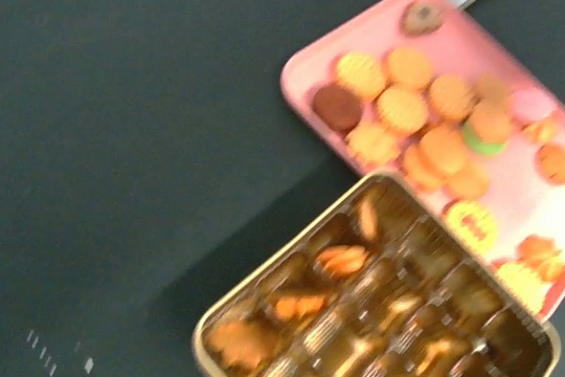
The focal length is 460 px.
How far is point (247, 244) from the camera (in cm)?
33.9
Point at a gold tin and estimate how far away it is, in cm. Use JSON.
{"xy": [371, 351], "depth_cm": 30.9}
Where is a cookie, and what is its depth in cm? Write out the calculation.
Position in the image: (359, 68)
Edge pixels: (339, 59), (384, 88)
Span in the image = sqrt((384 - 339)^2 + (88 - 59)^2) = 54 px
Physical span: about 4.8 cm
Distance from the camera = focal length * physical span / span in the image = 460 * 4.8 / 54 = 40.9 cm
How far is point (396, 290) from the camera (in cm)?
31.6
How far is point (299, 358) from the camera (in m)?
0.277
